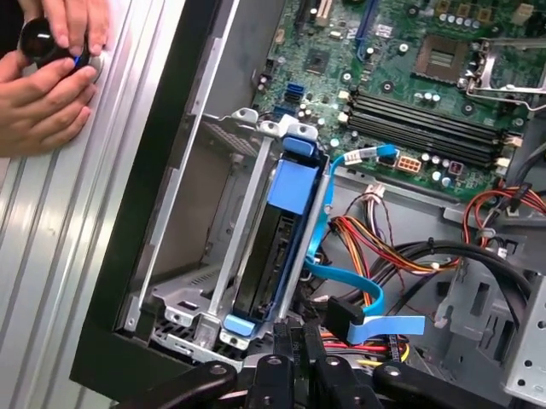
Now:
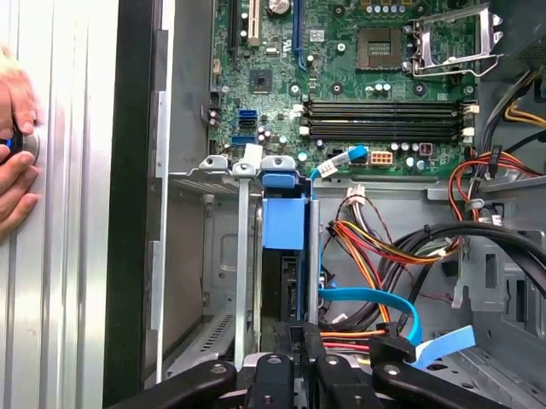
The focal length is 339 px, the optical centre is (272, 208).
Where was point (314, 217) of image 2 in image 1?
[321, 190]
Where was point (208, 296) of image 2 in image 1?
[211, 246]
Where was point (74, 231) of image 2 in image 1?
[111, 154]
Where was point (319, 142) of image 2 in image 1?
[354, 133]
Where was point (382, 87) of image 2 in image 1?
[431, 97]
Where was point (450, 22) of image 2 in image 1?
[521, 50]
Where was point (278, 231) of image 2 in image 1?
[284, 191]
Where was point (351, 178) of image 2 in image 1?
[375, 176]
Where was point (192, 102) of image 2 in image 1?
[246, 63]
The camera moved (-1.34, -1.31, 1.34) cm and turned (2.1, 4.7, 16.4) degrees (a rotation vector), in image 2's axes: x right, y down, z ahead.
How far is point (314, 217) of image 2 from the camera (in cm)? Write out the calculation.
Match in image 1: (321, 190)
Lens distortion: small
With the camera's turn undone = (321, 190) rotated by (-2.1, -4.7, -16.4) degrees = (288, 193)
Disparity in x = 288 - 314 = -26 px
Pixels from centre = 288 - 272 = 16 px
Depth = (focal length * move right - pixels from centre * move ahead) / disparity = (339 * (-1.34) - 16 * 1.34) / (-26) = (-454.26 - 21.44) / (-26) = -475.7 / (-26) = 18.3 cm
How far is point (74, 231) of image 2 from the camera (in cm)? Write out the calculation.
Match in image 1: (111, 154)
Lens distortion: small
With the camera's turn undone = (111, 154) rotated by (-2.1, -4.7, -16.4) degrees = (69, 218)
Disparity in y = 218 - 231 = -13 px
Pixels from centre = 218 - 208 = 10 px
Depth = (focal length * move down - pixels from centre * move ahead) / disparity = (339 * (-1.31) - 10 * 1.34) / (-13) = (-444.09 - 13.4) / (-13) = -457.49 / (-13) = 35.2 cm
